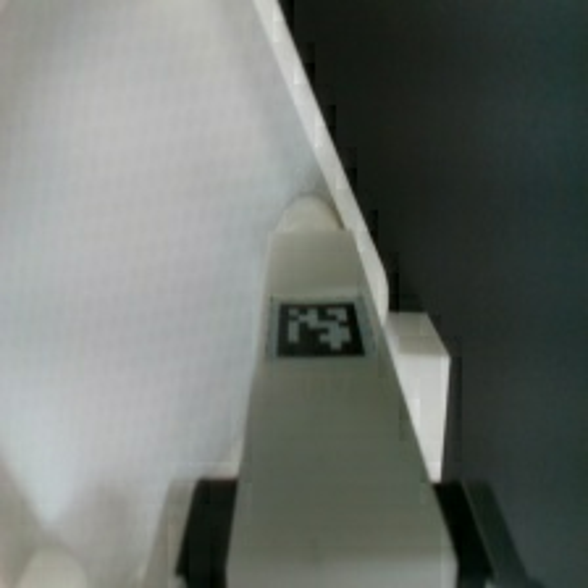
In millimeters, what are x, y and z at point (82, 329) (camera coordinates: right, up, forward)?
(-98, -10, 190)

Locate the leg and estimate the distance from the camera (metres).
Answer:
(421, 389), 0.164 metres

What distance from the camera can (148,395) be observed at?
196 millimetres

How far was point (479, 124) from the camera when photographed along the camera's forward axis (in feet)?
0.586

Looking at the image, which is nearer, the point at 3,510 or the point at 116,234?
the point at 116,234

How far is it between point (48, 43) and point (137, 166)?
0.043 m

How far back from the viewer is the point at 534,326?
19.5 centimetres

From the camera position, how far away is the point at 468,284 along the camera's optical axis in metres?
0.190

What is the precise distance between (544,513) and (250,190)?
0.569 feet

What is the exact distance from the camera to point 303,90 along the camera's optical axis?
147mm

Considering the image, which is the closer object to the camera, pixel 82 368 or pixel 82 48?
pixel 82 48

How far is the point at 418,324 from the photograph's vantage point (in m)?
0.183

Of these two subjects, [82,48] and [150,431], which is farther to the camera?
[150,431]

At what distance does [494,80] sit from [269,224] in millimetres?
102

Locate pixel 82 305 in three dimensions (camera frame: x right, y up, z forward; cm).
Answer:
(-9.7, -0.4, 18.8)

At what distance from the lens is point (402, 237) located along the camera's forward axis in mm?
186

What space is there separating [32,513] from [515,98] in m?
0.250

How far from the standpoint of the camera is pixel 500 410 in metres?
0.201
